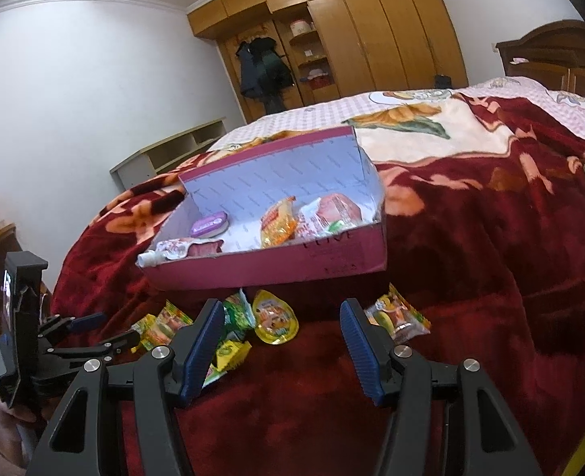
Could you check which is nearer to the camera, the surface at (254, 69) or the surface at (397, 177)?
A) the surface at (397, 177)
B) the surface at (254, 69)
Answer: A)
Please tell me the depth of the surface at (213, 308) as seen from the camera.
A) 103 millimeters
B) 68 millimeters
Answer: A)
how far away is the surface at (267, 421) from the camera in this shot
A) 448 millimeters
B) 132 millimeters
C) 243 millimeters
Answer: B)
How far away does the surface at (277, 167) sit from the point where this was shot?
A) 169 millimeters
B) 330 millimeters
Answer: B)
